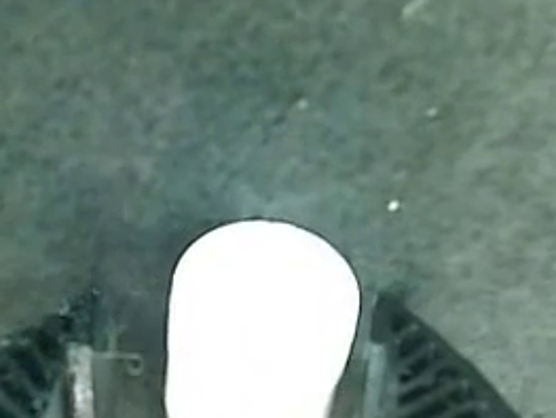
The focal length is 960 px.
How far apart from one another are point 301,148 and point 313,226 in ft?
0.042

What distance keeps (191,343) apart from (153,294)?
0.018 metres

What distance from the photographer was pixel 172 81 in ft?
0.347

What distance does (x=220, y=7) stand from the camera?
0.099 meters

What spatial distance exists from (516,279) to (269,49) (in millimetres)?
46

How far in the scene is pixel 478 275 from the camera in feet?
0.411

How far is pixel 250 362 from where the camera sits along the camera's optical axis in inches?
4.45

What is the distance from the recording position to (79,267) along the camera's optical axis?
0.421 ft

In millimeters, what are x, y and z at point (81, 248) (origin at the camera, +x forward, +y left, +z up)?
(126, 26, -5)

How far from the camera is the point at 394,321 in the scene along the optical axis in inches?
5.02

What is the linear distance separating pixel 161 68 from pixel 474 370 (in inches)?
1.94

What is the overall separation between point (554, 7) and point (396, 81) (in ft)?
0.055

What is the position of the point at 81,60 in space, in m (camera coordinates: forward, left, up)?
(0.104, 0.022, 0.017)

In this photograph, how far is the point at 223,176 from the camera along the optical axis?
0.115 m

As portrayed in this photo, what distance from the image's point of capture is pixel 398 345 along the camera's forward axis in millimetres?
122

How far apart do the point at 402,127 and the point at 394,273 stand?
0.078ft

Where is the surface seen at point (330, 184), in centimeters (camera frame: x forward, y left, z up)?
(11.5, -0.6, 0.3)

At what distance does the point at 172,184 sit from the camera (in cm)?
11.7
